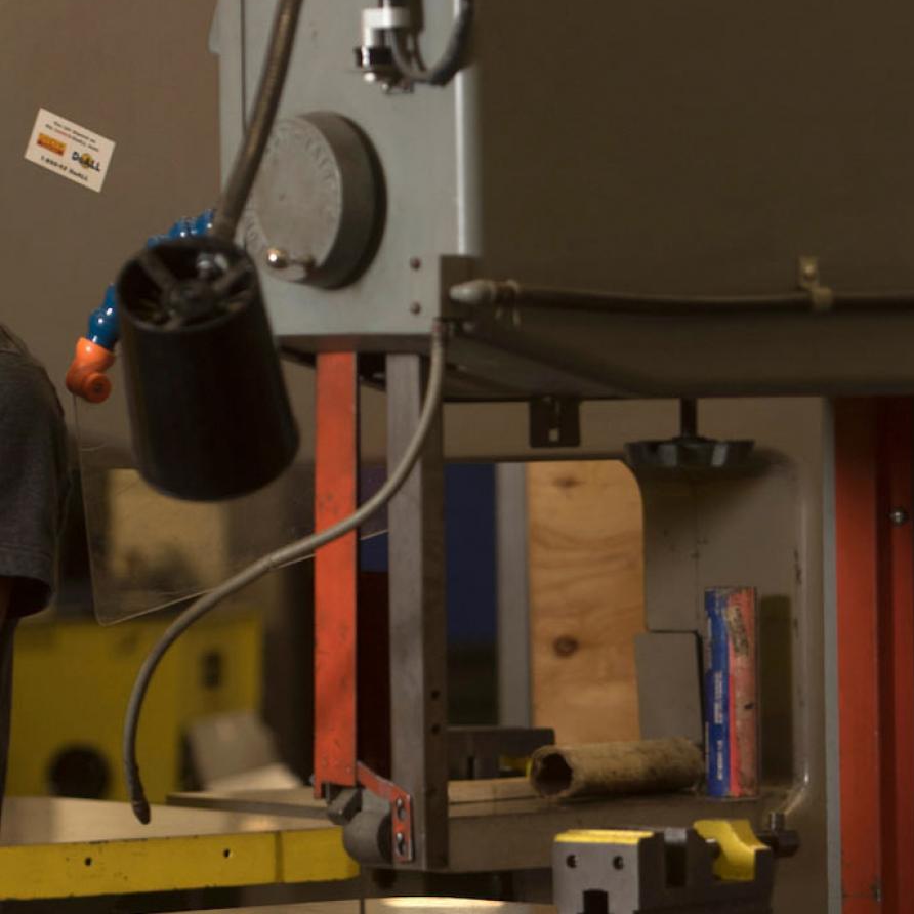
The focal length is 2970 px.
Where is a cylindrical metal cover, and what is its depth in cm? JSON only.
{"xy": [203, 372], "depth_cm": 209.4}
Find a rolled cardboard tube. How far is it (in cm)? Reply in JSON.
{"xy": [616, 767], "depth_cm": 302.9}
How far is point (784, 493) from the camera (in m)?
3.436
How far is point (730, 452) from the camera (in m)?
2.614
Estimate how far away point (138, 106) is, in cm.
371.7
